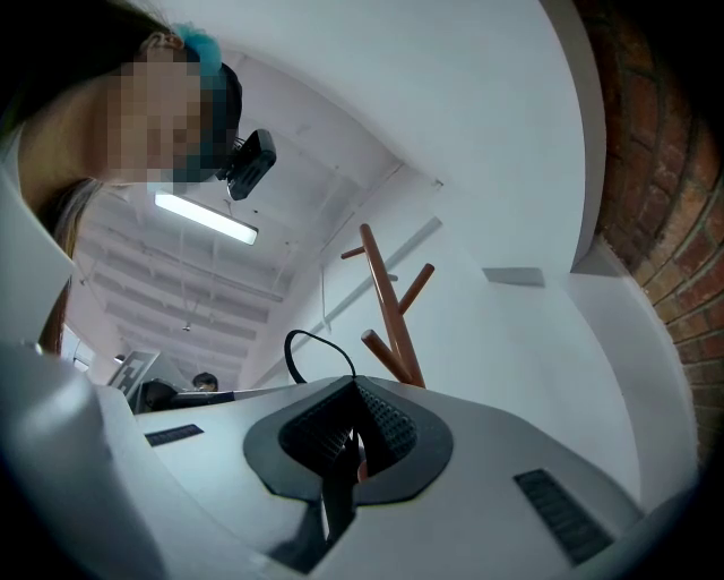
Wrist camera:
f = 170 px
Q: Estimate the camera's range to the spot at [346, 331].
A: The spot at [346, 331] sits about 1.29m away.
Q: does the spot at [300, 340] exceed 3m in distance from the camera
Write 1 for yes and 0 for no.
A: 0
Q: distance from camera to the spot at [325, 185]?
A: Depth: 1.68m.
